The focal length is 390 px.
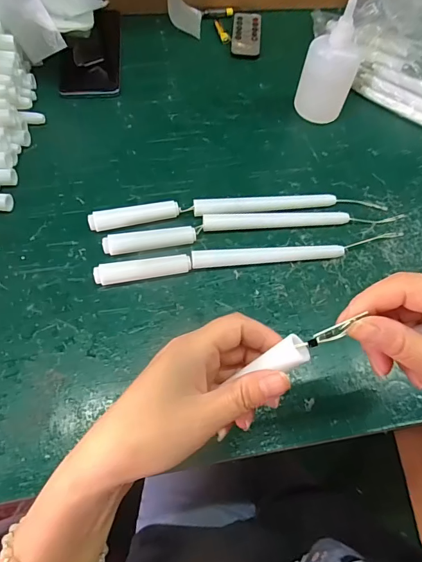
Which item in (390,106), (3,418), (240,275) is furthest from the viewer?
(390,106)

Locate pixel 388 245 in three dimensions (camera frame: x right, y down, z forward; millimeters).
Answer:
(184, -37, 411)

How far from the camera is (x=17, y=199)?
1.357 ft

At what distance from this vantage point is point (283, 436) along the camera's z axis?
325 millimetres

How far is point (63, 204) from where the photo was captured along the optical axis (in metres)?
0.415

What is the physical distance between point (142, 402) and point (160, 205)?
23.7cm

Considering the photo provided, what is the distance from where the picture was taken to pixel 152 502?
0.484 m

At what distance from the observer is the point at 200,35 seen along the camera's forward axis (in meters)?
0.540

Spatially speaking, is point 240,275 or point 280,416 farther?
point 240,275

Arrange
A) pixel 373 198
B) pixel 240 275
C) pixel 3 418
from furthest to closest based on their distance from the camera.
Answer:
pixel 373 198
pixel 240 275
pixel 3 418

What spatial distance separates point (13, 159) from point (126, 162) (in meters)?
0.120

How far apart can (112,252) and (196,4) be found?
0.409m

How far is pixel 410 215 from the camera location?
1.401 feet

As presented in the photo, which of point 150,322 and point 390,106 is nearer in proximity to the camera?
point 150,322

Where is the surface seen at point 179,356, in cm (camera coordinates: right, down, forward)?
(-1.7, 4.2, 21.8)

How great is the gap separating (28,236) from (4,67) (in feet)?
0.609

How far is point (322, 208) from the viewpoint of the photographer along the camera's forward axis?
42.4 cm

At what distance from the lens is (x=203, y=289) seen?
377mm

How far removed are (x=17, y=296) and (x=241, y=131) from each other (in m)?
0.306

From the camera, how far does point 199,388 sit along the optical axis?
219 millimetres

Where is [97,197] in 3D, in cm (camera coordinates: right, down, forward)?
(-12.2, -8.9, 42.1)

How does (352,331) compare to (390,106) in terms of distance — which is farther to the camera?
(390,106)

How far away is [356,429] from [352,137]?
1.092 ft
